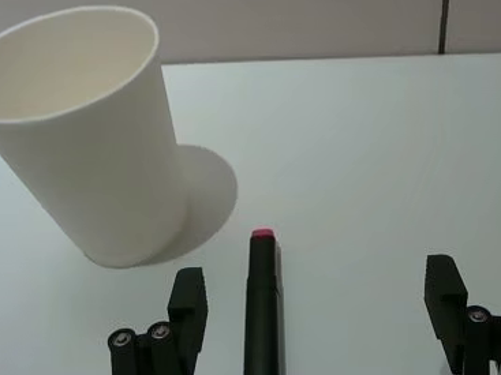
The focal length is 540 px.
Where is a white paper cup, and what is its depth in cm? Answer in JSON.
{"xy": [63, 92], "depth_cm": 27.8}
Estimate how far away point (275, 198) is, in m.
0.308
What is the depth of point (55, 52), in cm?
27.2
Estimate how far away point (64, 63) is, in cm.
27.6
